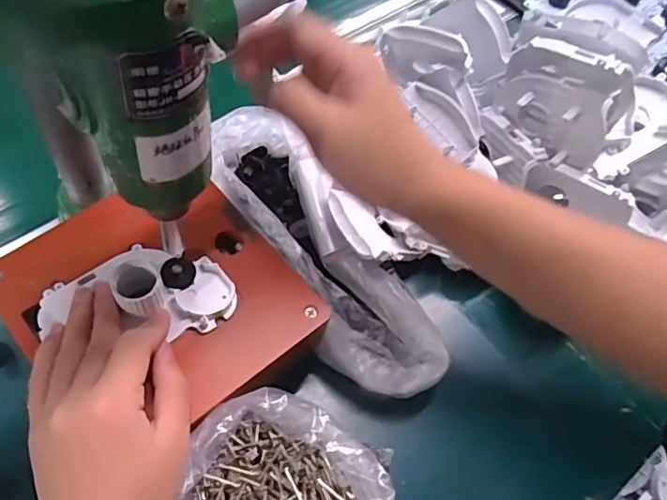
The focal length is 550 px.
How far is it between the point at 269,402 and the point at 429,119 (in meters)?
0.228

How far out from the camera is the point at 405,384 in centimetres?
34.6

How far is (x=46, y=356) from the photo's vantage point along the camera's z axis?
0.874 feet

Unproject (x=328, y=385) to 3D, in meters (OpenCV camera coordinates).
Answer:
(-0.004, 0.093, 0.377)

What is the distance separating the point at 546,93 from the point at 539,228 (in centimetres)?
15.7

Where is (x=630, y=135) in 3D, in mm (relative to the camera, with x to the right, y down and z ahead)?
(213, -83, 429)

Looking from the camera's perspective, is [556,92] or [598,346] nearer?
[598,346]

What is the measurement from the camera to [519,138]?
1.388ft

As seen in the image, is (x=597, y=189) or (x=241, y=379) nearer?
(x=241, y=379)

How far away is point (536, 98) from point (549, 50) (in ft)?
0.115

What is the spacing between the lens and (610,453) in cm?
36.9

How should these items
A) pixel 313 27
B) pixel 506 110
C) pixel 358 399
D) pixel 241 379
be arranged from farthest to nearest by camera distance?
1. pixel 506 110
2. pixel 358 399
3. pixel 241 379
4. pixel 313 27

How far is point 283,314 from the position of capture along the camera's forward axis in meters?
0.320

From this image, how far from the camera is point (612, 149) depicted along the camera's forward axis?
0.433m

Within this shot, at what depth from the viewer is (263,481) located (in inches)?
10.64

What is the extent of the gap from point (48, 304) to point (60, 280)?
0.66 inches

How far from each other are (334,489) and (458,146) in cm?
24.5

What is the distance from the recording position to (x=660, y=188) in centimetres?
44.2

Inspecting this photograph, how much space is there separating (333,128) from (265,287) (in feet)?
0.364

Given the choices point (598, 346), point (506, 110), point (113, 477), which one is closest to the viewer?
point (113, 477)

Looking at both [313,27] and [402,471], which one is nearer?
[313,27]

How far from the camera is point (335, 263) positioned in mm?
383

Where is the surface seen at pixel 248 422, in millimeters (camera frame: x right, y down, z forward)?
(-46, 92, 286)
